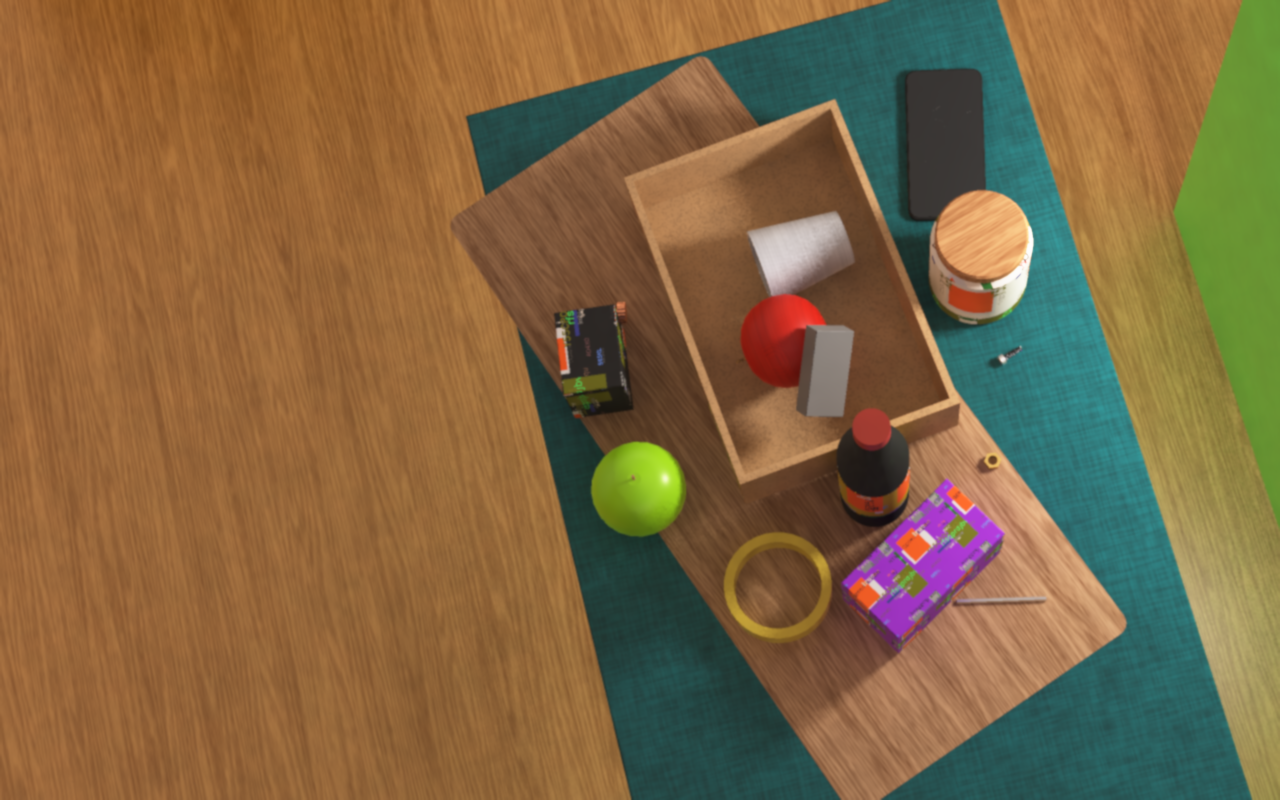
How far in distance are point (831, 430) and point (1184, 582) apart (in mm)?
982

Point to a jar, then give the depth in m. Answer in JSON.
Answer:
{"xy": [979, 257], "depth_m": 1.974}

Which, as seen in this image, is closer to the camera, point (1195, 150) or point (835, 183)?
point (835, 183)

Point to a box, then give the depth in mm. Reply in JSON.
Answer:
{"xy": [922, 565], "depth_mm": 1958}

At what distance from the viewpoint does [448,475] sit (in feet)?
9.941

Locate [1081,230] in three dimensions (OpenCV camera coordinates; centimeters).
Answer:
(57.1, -21.9, 302.7)

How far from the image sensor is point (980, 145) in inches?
83.60

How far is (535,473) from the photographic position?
9.902 ft

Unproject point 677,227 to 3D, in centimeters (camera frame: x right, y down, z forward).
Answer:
(3.4, -15.8, 213.9)

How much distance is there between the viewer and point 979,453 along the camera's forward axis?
205.6cm

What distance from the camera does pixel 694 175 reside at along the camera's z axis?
2.114 m

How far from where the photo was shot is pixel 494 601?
2979 mm

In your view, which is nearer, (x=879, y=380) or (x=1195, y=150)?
(x=879, y=380)

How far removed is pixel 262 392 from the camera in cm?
308.8

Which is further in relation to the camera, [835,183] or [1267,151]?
[1267,151]

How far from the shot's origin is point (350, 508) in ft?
9.948

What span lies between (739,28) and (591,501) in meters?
1.237

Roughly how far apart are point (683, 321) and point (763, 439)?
132mm

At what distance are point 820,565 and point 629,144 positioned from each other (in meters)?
0.440
